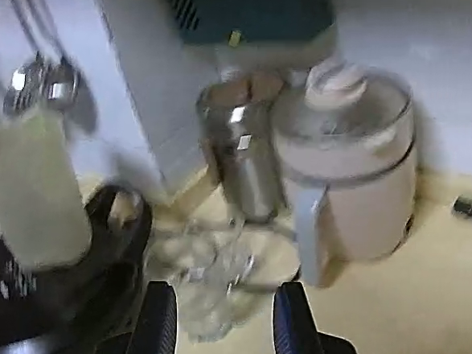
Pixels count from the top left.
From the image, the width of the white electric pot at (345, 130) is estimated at 15.3 cm.
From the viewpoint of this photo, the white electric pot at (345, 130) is 49.6 cm away.
